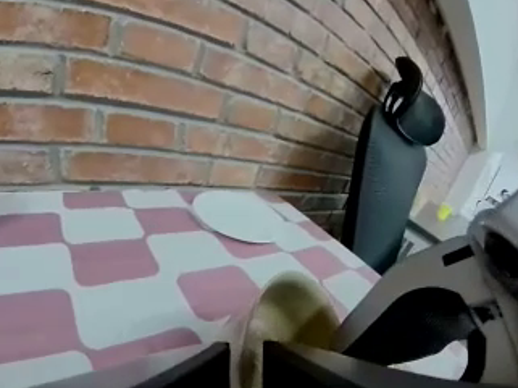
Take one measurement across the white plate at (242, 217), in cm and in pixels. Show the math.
Actual size ≈ 14.8 cm
Opposite edges: (194, 204), (280, 226)
Size in the image = √((280 - 194)² + (226 - 204)²) = 89 px
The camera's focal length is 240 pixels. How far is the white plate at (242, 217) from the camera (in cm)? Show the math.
Depth = focal length × actual size / size in the image = 240 × 14.8 / 89 = 39.9 cm
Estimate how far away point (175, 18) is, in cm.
27.1
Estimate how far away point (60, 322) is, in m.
0.16
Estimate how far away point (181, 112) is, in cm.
35.7
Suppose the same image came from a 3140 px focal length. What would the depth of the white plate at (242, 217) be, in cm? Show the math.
Depth = focal length × actual size / size in the image = 3140 × 14.8 / 89 = 522.2 cm
